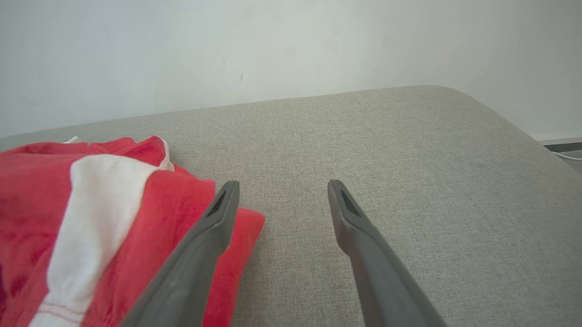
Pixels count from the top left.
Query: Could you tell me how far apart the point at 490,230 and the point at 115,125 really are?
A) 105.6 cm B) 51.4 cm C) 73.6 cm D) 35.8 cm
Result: B)
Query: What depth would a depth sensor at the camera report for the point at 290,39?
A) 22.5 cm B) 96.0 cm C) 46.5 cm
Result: C)
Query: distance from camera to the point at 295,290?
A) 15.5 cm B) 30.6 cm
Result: A)
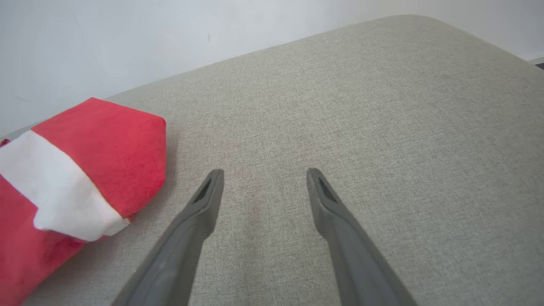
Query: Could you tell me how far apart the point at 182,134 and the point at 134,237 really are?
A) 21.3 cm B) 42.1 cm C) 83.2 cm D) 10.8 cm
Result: D)
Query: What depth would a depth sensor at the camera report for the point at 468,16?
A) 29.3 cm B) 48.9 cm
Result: B)
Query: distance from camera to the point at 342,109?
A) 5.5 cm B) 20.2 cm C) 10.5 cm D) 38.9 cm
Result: B)
